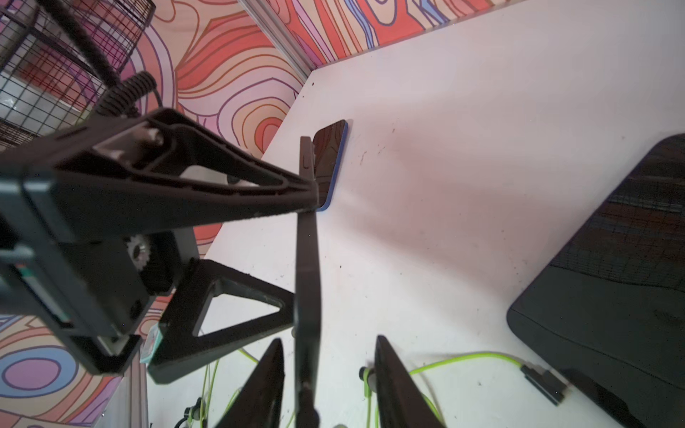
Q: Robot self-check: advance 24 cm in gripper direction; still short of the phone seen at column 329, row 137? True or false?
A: true
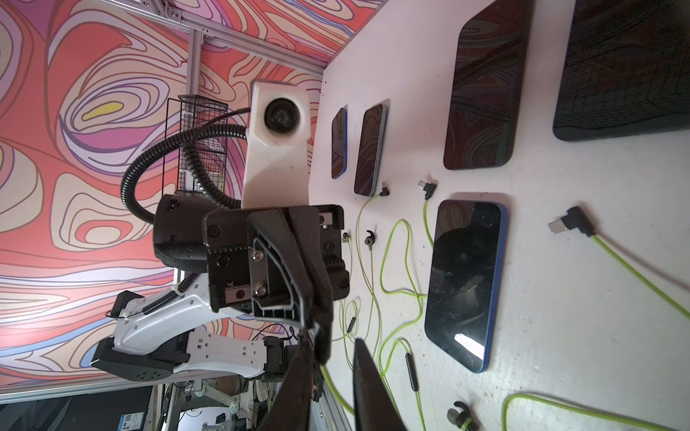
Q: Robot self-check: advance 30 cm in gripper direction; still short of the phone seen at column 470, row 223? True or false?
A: false
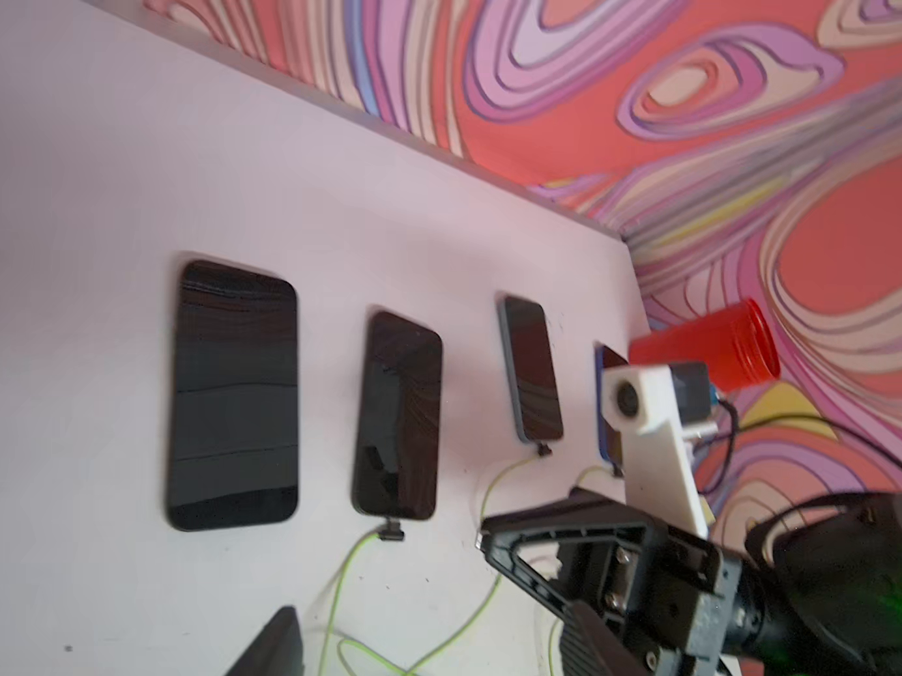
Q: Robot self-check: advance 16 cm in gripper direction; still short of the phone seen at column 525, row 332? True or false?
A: true
